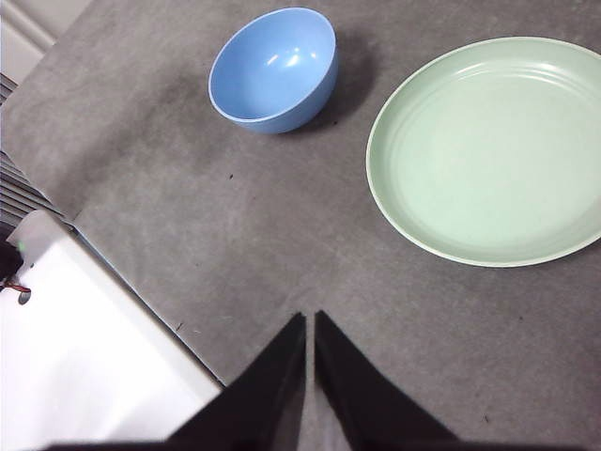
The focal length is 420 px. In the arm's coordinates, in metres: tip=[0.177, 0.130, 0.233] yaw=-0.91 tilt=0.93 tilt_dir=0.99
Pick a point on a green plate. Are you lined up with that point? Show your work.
Green plate: at (485, 145)
Where the gripper would land, going straight down: (430, 400)
Offset right in the picture: about 0.072 m
Offset up in the picture: about 0.191 m
Picture right, in the arm's axes = (cos(yaw), sin(yaw)) = (cos(-0.91), sin(-0.91)) = (0.614, -0.790)
Picture up, in the arm's axes = (-sin(yaw), cos(yaw)) = (0.790, 0.614)
Move = offset right * picture right + offset up * picture up = 0.072 * (0.614, -0.790) + 0.191 * (0.790, 0.614) = (0.195, 0.060) m
Goal = tip + move = (0.177, 0.130) + (0.195, 0.060) = (0.372, 0.190) m
Distance to move = sqrt(0.195^2 + 0.060^2) = 0.204 m
Lined up (within 0.02 m)? 0.204 >= 0.02, so no
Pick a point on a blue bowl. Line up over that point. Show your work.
Blue bowl: at (272, 79)
Where the gripper would land, going straight down: (430, 400)
Offset right in the picture: about -0.121 m
Offset up in the picture: about 0.326 m
Picture right, in the arm's axes = (cos(yaw), sin(yaw)) = (cos(-0.91), sin(-0.91)) = (0.614, -0.790)
Picture up, in the arm's axes = (-sin(yaw), cos(yaw)) = (0.790, 0.614)
Move = offset right * picture right + offset up * picture up = -0.121 * (0.614, -0.790) + 0.326 * (0.790, 0.614) = (0.183, 0.296) m
Goal = tip + move = (0.177, 0.130) + (0.183, 0.296) = (0.360, 0.426) m
Distance to move = sqrt(0.183^2 + 0.296^2) = 0.348 m
Already lined up (within 0.02 m)? 0.348 >= 0.02, so no
